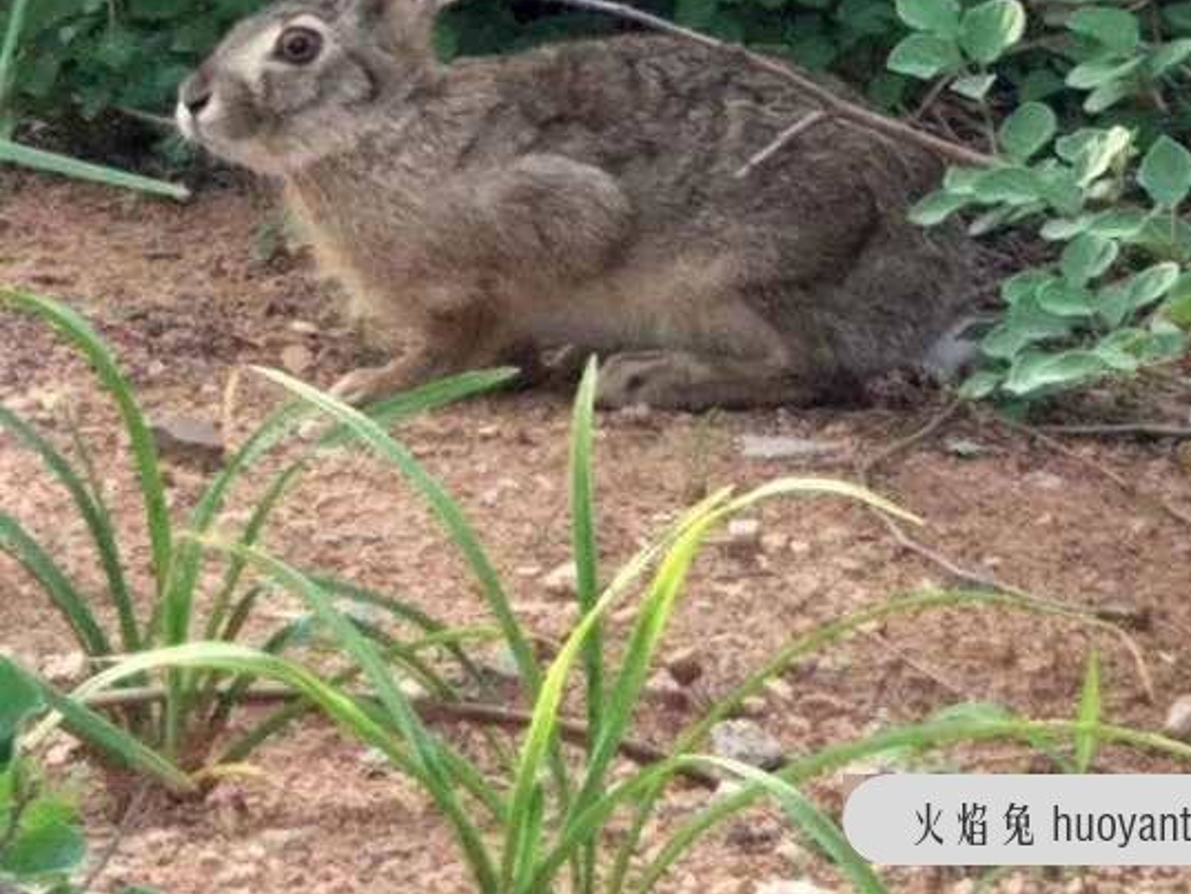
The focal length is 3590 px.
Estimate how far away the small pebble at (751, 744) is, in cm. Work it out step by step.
Endpoints: (710, 733), (785, 756)
Physical size ≈ 7.9 cm
Size in the image = √((785 - 710)² + (756 - 733)²) = 78 px
Distance = focal length · physical size / size in the image = 3590 · 7.9 / 78 = 363.6 cm
